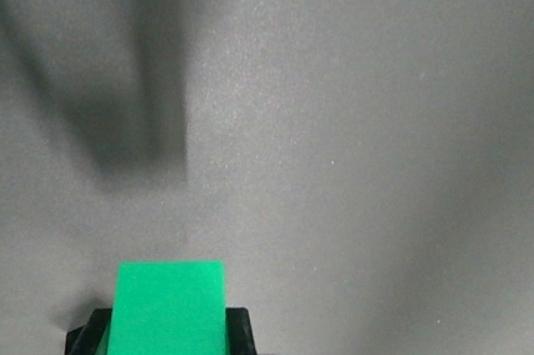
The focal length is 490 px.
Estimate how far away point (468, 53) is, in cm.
17.0
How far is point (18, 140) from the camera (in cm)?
17.5
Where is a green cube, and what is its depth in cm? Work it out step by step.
Position in the image: (168, 333)
Edges: (110, 335), (226, 332)
Size in the image = √((226 - 110)² + (335 - 332)²) = 116 px
True size ≈ 3.4 cm
Distance = focal length · true size / size in the image = 490 · 3.4 / 116 = 14.4 cm
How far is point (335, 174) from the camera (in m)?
0.205
